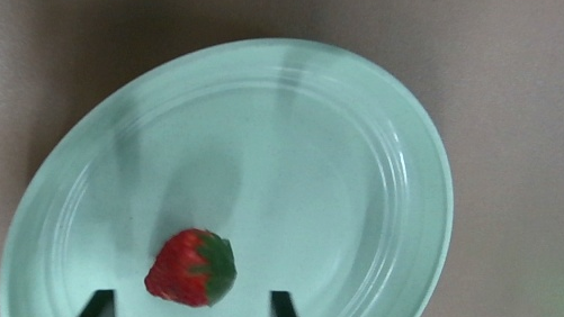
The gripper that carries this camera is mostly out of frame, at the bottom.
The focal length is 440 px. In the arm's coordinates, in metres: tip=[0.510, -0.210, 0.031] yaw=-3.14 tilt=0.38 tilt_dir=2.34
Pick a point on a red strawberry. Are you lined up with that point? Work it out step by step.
Red strawberry: pixel (191, 272)
Spot straight below the gripper: (187, 295)
Offset right in the image ≈ 0.003 m
Offset up in the image ≈ 0.009 m
Image right, in the arm's axes = (cos(yaw), sin(yaw)) = (cos(-3.14), sin(-3.14)) = (-1.000, -0.002)
Image up, in the arm's axes = (-sin(yaw), cos(yaw)) = (0.002, -1.000)
Move = offset right × image right + offset up × image up = 0.003 × (-1.000, -0.002) + 0.009 × (0.002, -1.000) = (-0.003, -0.009) m
Goal = tip + move = (0.510, -0.210) + (-0.003, -0.009) = (0.507, -0.219) m
Length of the move = √((-0.003)² + (-0.009)²) = 0.009 m
Lined up (within 0.02 m)? 0.009 < 0.02, so yes
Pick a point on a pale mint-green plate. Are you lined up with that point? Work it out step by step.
Pale mint-green plate: pixel (287, 147)
Spot straight below the gripper: (187, 295)
Offset right in the image ≈ 0.052 m
Offset up in the image ≈ 0.047 m
Image right, in the arm's axes = (cos(yaw), sin(yaw)) = (cos(-3.14), sin(-3.14)) = (-1.000, -0.002)
Image up, in the arm's axes = (-sin(yaw), cos(yaw)) = (0.002, -1.000)
Move = offset right × image right + offset up × image up = 0.052 × (-1.000, -0.002) + 0.047 × (0.002, -1.000) = (-0.052, -0.047) m
Goal = tip + move = (0.510, -0.210) + (-0.052, -0.047) = (0.458, -0.257) m
Length of the move = √((-0.052)² + (-0.047)²) = 0.070 m
Lined up (within 0.02 m)? 0.070 ≥ 0.02, so no
